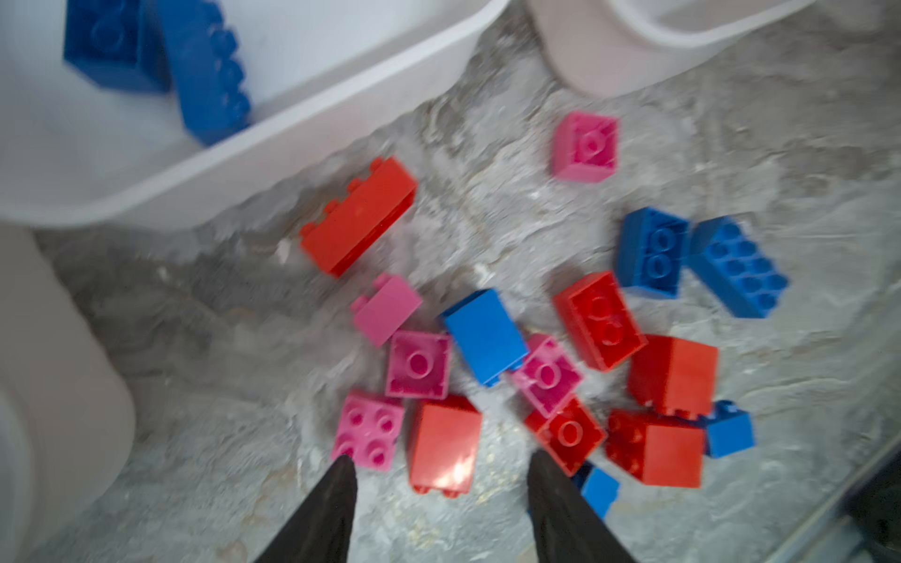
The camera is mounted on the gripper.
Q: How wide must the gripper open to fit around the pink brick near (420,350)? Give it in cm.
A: 3.3 cm
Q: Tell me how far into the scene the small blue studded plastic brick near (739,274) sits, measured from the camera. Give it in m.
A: 0.205 m
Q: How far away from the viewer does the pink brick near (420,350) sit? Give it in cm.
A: 17.0 cm
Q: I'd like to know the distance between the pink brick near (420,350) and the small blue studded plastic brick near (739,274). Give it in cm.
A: 21.2 cm
